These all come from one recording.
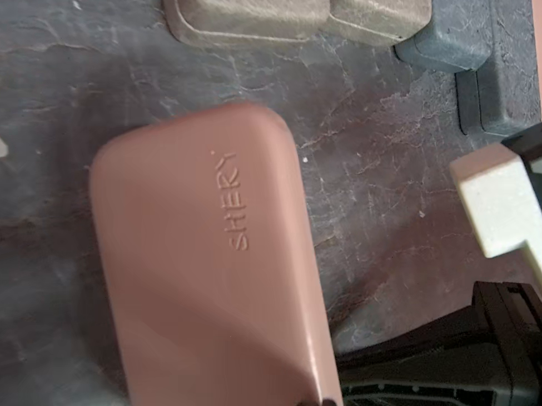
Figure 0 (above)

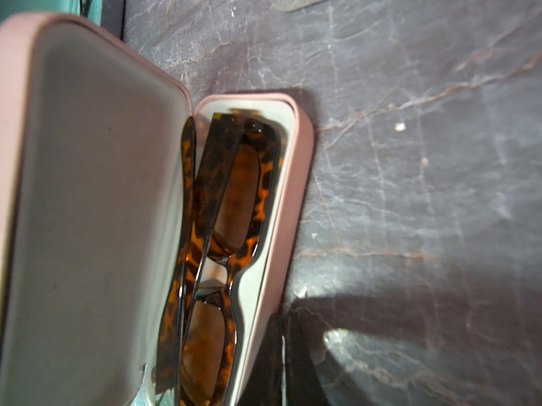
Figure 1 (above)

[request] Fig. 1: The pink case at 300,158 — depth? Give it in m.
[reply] The pink case at 300,158 sits 0.091 m from the camera.
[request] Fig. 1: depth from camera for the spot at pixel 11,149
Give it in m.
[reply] Seen from the camera, the spot at pixel 11,149 lies at a depth of 0.064 m.
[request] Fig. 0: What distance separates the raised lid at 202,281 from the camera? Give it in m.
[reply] The camera depth at the raised lid at 202,281 is 0.111 m.
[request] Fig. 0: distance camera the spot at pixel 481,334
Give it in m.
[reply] The depth of the spot at pixel 481,334 is 0.148 m.
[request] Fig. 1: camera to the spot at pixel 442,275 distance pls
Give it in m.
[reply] The camera sees the spot at pixel 442,275 at a depth of 0.069 m.
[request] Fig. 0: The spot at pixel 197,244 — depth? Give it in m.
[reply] The spot at pixel 197,244 sits 0.110 m from the camera.
